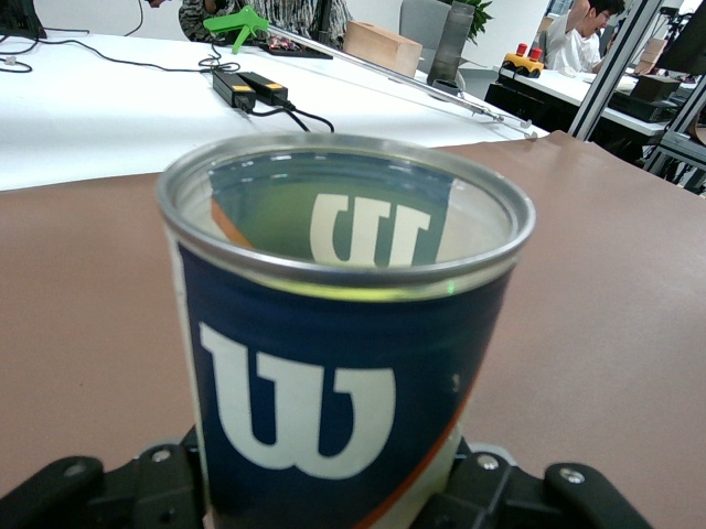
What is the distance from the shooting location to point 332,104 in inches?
32.95

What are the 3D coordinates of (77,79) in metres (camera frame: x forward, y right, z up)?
(0.680, -0.448, 0.304)

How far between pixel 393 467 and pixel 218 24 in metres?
1.134

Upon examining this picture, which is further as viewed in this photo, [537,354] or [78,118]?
[78,118]

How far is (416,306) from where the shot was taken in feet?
0.243

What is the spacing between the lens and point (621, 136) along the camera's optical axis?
139.2cm

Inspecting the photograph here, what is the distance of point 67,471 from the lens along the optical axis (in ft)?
0.348

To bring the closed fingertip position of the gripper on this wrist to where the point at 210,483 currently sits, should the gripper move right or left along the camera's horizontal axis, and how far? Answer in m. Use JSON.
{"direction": "left", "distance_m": 0.027}

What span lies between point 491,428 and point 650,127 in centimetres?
141.6

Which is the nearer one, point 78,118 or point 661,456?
point 661,456

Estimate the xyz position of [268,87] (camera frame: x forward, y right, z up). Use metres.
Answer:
(0.759, -0.156, 0.324)

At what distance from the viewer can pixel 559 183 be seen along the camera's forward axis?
2.411 feet

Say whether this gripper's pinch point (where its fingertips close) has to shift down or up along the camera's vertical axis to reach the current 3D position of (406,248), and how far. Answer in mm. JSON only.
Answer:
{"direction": "up", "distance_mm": 69}

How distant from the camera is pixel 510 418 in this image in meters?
0.315

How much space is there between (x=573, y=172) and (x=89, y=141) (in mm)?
786

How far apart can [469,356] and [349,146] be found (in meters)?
0.073

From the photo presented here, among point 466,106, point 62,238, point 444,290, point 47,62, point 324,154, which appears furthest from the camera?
point 466,106

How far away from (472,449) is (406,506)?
3.0 centimetres

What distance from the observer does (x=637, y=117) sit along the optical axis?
1379 millimetres

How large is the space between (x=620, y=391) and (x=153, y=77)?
83.7 centimetres

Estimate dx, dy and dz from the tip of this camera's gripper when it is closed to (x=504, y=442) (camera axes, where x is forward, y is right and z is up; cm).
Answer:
(13.3, 11.4, -5.9)

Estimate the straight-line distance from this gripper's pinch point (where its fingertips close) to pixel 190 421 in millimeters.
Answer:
138

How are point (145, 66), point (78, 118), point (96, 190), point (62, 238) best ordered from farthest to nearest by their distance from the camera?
1. point (145, 66)
2. point (78, 118)
3. point (96, 190)
4. point (62, 238)

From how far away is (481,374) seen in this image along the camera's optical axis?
0.344 metres

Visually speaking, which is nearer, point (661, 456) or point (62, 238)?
point (661, 456)

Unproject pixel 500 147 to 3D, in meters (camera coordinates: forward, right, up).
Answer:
(0.824, 0.278, 0.236)

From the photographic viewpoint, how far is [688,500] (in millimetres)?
290
